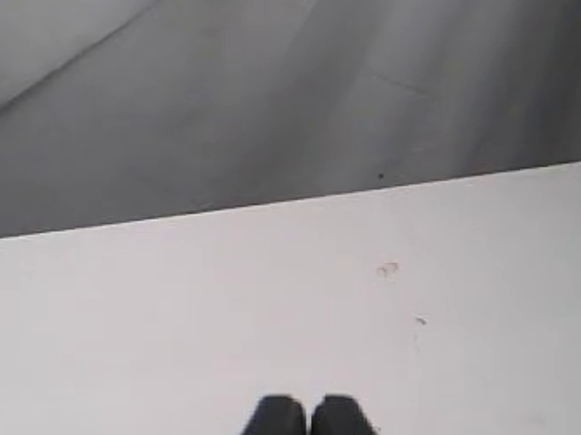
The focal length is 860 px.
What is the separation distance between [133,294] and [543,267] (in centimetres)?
27.7

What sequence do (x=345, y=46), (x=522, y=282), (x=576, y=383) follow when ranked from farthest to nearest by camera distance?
(x=345, y=46) > (x=522, y=282) > (x=576, y=383)

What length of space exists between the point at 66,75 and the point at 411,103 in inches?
14.64

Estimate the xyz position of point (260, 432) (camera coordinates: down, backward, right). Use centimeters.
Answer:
(2.6, -10.2, -0.4)

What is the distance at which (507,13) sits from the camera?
0.92 m

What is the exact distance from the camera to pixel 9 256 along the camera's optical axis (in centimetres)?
67.0

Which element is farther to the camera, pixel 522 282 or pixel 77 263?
pixel 77 263

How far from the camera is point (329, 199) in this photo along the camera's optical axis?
691 millimetres

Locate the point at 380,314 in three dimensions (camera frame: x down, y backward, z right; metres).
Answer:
(0.060, -0.533, 0.056)

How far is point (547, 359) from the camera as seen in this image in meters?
0.47

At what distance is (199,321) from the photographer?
551 millimetres

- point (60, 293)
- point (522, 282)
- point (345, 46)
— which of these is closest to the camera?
point (522, 282)

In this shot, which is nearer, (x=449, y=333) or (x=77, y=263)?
(x=449, y=333)

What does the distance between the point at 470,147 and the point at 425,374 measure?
0.55 m

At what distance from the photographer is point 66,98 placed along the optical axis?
0.93 metres

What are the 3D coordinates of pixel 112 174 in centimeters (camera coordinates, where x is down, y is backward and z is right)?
(-4.8, -97.0, -20.0)

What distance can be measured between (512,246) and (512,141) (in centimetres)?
42.3

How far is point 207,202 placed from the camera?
3.267 ft

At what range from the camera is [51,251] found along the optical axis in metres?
0.67

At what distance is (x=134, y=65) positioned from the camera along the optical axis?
3.009 feet

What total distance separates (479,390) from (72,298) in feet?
0.96

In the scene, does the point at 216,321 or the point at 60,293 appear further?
the point at 60,293

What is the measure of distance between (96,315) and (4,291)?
89 mm
